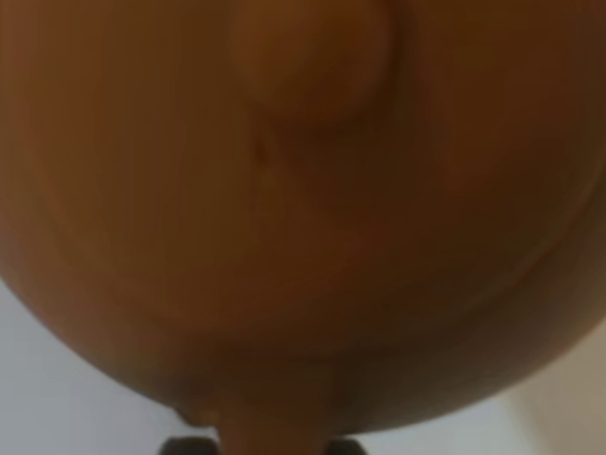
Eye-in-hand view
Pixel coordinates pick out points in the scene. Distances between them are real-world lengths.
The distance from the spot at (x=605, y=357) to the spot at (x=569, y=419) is two centimetres.
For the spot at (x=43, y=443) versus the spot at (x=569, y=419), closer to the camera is the spot at (x=569, y=419).
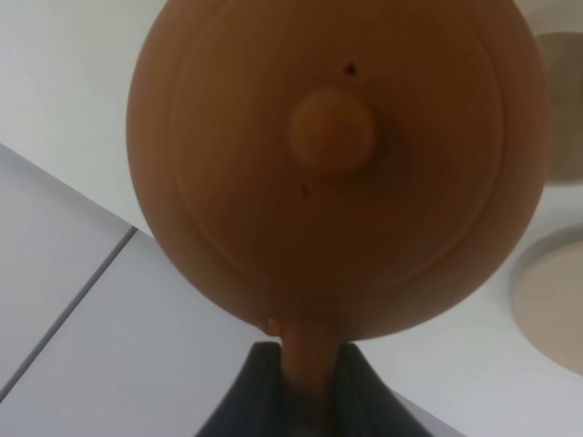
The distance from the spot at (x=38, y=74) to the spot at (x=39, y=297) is twelve centimetres.
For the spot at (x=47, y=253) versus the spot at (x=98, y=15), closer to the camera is the spot at (x=98, y=15).
